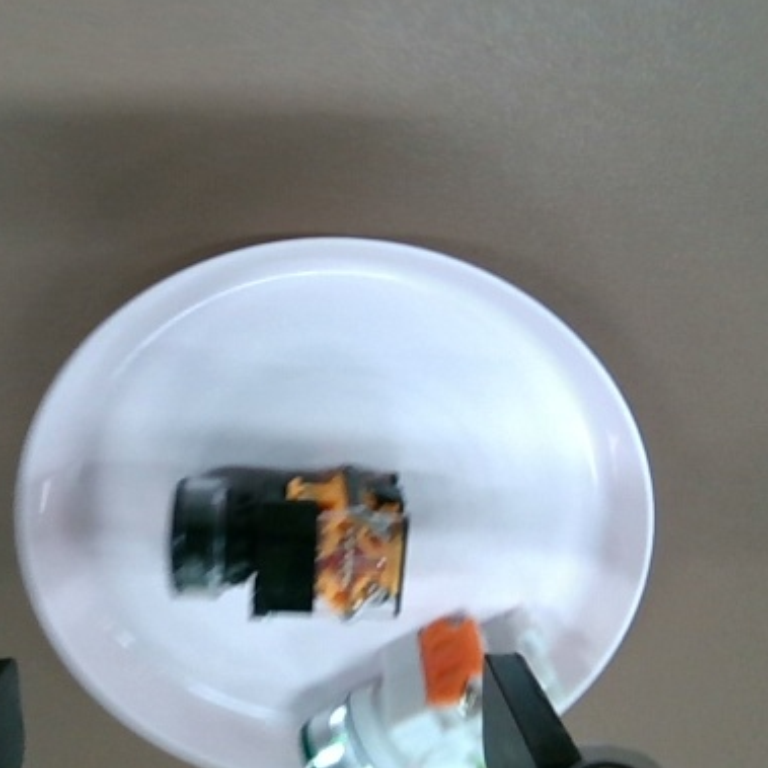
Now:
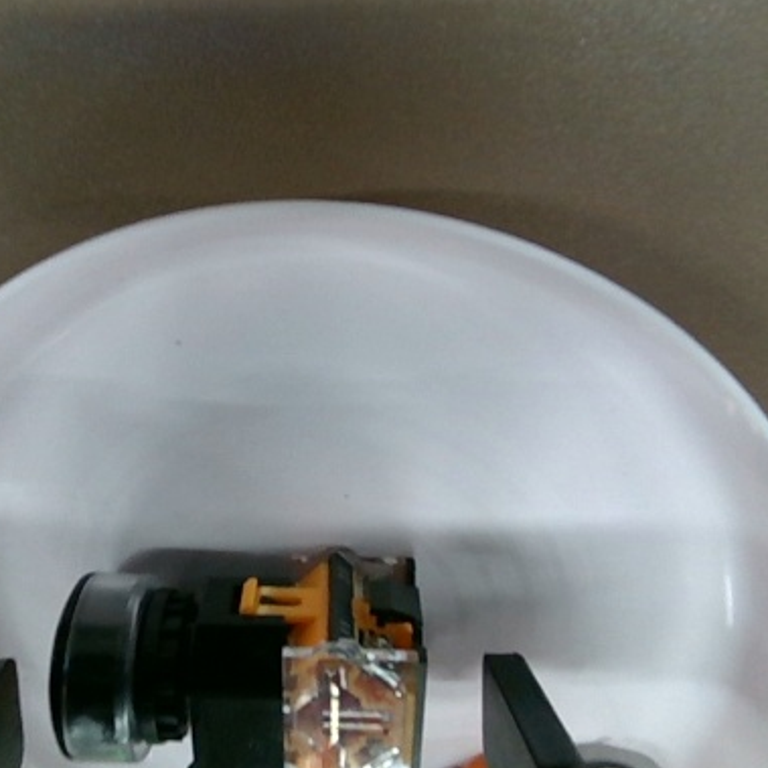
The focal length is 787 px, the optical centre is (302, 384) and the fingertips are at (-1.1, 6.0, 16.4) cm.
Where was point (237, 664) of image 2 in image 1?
[288, 525]
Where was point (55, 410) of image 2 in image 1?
[169, 369]
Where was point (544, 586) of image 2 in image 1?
[480, 492]
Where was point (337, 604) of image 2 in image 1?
[350, 492]
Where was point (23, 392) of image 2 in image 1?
[147, 358]
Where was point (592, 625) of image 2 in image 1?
[510, 518]
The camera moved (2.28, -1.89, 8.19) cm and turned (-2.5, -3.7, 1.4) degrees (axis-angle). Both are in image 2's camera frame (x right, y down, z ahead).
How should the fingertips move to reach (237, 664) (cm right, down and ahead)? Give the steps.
Same point in image 1: (288, 525)
Lens distortion: small
With the camera's turn undone = (288, 525) rotated by (2.5, 3.7, -1.4) degrees = (342, 490)
Shift in y = 490 − 664 = -174 px
Pixels from centre = 490 − 384 = 106 px
Depth = (focal length × move down − pixels from centre × move ahead) ÷ shift = (787 × (-1.89) − 106 × 8.19) ÷ (-174) = (-1487.43 − 868.14) ÷ (-174) = -2355.57 ÷ (-174) = 13.5 cm
Right of the camera = (x − centre x) × depth ÷ focal length = (237 − 302) × 13.5 ÷ 787 = -1.1 cm
Down from the camera = (y − centre y) × depth ÷ focal length = (664 − 384) × 13.5 ÷ 787 = 4.8 cm
From the fingertips = (right, down, depth) − fingertips = (-1.1, 4.8, 13.5) − (-1.1, 6.0, 16.4) = (0.0, -1.2, -2.9) cm
Between the fingers? maybe
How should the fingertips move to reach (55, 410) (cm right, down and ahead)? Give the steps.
Same point in image 1: (169, 369)
Lens distortion: small
With the camera's turn undone = (169, 369) rotated by (2.5, 3.7, -1.4) degrees = (220, 337)
Shift in x = 220 − 55 = 165 px
Pixels from centre = 220 − 302 = -82 px
Depth = (focal length × move right − pixels from centre × move ahead) ÷ shift = (787 × 2.28 − (-82) × 8.19) ÷ 165 = (1794.36 − (-671.58)) ÷ 165 = 2465.94 ÷ 165 = 14.9 cm
Right of the camera = (x − centre x) × depth ÷ focal length = (55 − 302) × 14.9 ÷ 787 = -4.7 cm
Down from the camera = (y − centre y) × depth ÷ focal length = (410 − 384) × 14.9 ÷ 787 = 0.5 cm
From the fingertips = (right, down, depth) − fingertips = (-4.7, 0.5, 14.9) − (-1.1, 6.0, 16.4) = (-3.6, -5.5, -1.5) cm
Between the fingers? no
